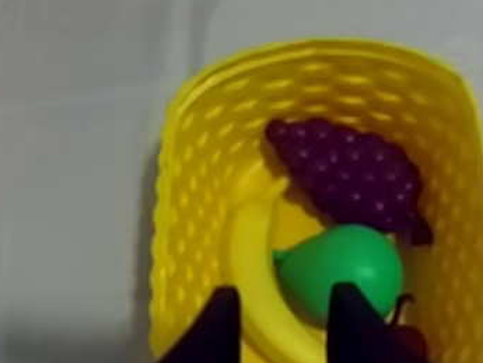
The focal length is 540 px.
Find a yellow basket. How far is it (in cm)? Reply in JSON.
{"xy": [364, 83], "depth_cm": 34.3}
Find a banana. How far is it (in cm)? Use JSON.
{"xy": [279, 338], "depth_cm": 33.3}
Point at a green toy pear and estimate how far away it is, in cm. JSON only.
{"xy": [347, 255], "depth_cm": 33.1}
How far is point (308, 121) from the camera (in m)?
0.371
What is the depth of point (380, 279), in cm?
32.6
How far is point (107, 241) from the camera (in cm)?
41.1
